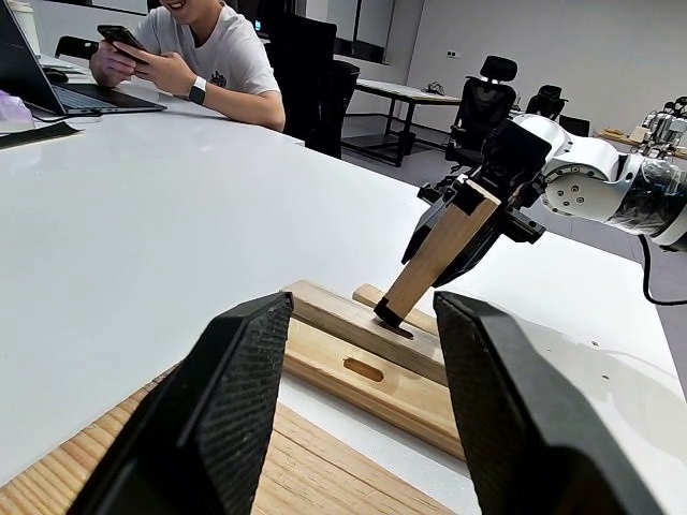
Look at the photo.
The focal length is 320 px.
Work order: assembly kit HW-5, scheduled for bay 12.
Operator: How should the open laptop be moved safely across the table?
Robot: Close the lid and support its base.
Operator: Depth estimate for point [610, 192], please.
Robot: 11.0 inches
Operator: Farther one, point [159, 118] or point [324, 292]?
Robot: Point [159, 118]
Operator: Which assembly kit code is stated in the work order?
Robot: HW-5
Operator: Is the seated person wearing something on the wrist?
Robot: Yes, a watch.
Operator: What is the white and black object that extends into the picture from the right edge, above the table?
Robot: It is a robotic arm with a black gripper.
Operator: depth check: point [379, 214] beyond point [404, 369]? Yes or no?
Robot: Yes
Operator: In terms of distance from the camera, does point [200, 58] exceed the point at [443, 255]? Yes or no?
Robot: Yes
